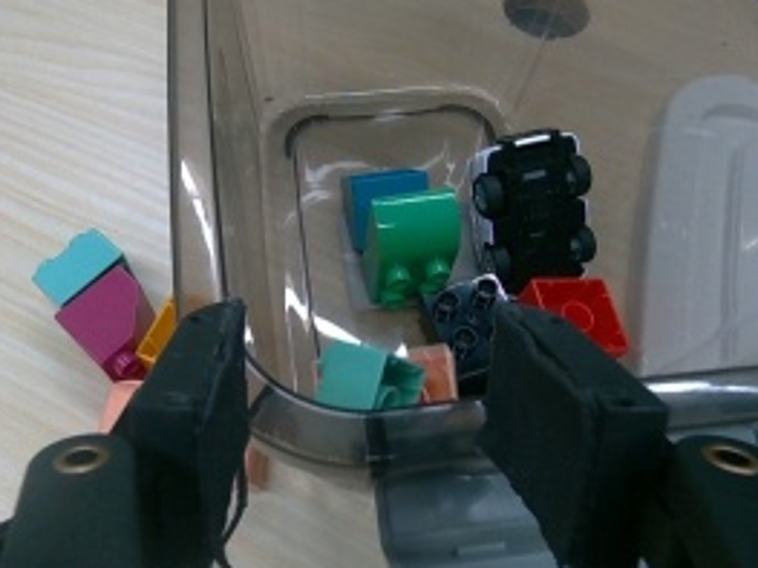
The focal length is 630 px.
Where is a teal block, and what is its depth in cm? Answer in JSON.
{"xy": [64, 272], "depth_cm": 24.2}
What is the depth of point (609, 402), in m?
0.07
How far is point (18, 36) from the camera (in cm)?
34.9
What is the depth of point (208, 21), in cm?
16.5
